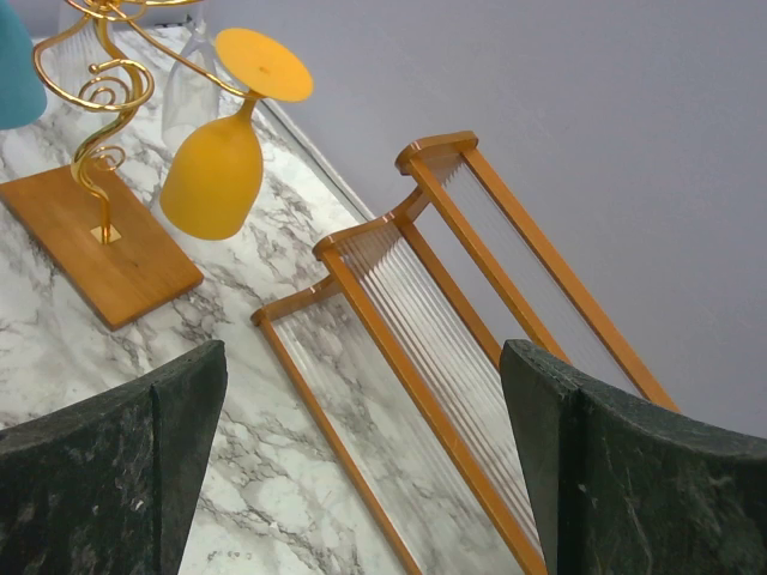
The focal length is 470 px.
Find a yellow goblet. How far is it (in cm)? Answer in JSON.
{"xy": [211, 186], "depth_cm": 39.7}
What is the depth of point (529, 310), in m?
0.41
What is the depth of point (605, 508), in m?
0.08
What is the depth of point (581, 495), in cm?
9.2
